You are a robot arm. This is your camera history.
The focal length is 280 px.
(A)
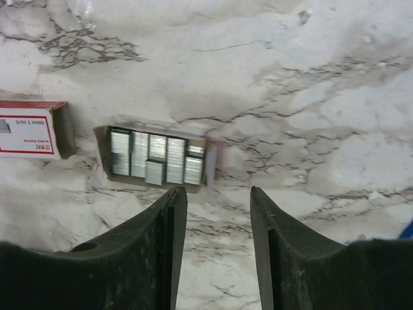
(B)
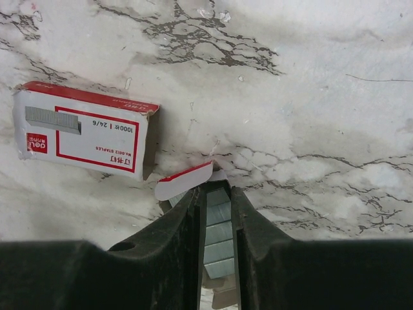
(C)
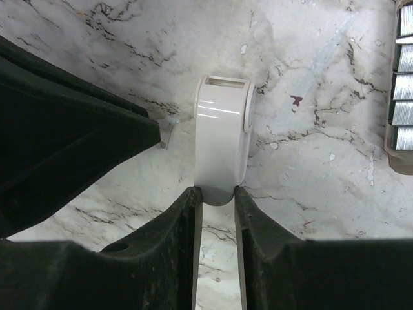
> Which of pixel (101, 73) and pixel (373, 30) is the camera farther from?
Pixel (101, 73).
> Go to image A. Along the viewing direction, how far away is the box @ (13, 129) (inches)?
7.9 inches.
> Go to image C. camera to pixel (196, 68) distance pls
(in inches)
6.0 inches.
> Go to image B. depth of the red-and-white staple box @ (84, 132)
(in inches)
5.7 inches.
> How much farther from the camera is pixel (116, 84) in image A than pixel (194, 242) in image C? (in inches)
2.8 inches.
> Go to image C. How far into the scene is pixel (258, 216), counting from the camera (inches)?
3.9 inches.
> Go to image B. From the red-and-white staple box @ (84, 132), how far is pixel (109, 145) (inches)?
0.5 inches.
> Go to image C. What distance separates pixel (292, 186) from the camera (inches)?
6.5 inches.
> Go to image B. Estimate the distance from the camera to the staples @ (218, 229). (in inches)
6.7 inches.
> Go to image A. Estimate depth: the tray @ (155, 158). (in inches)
8.0 inches.
